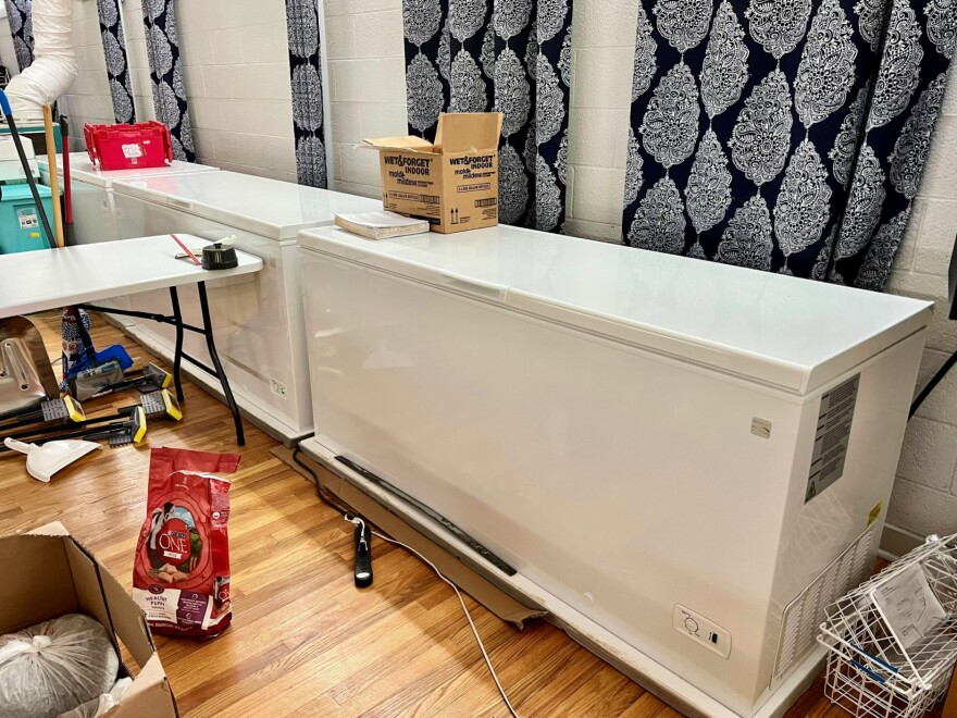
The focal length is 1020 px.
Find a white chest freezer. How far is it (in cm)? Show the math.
Location: (248, 298)
Edges: (204, 174), (291, 442)
Span in the image = √((291 − 204)² + (442 − 174)²) = 282 px
Physical span ≈ 95.6 cm
Distance = focal length × physical span ÷ span in the image = 1020 × 95.6 ÷ 282 = 345.8 cm
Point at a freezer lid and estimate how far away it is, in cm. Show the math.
Location: (651, 300)
Edges: (303, 235), (921, 326)
Span in the image = √((921 − 303)² + (326 − 235)²) = 625 px
Physical span ≈ 145.0 cm
Distance = focal length × physical span ÷ span in the image = 1020 × 145.0 ÷ 625 = 236.6 cm
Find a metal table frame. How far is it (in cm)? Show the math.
Location: (179, 351)
Edges: (84, 304), (245, 434)
Span in the image = √((245 − 84)² + (434 − 304)²) = 207 px
Physical span ≈ 69.4 cm
Distance = focal length × physical span ÷ span in the image = 1020 × 69.4 ÷ 207 = 342.0 cm
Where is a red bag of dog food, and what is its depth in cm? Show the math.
Location: (185, 544)
Edges: (181, 633), (187, 450)
Span in the image = √((187 − 181)² + (633 − 450)²) = 183 px
Physical span ≈ 44.9 cm
Distance = focal length × physical span ÷ span in the image = 1020 × 44.9 ÷ 183 = 250.3 cm
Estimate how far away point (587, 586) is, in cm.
251.7
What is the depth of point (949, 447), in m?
2.600
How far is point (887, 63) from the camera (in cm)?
237.4
